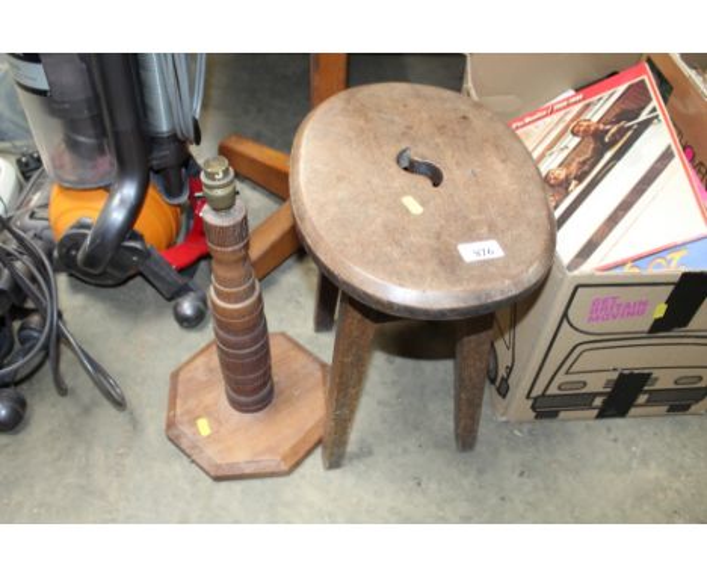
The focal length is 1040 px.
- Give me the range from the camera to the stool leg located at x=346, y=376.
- About 1.32 m.
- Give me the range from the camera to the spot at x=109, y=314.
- About 1.66 m.
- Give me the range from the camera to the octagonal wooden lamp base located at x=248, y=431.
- About 1.49 m.
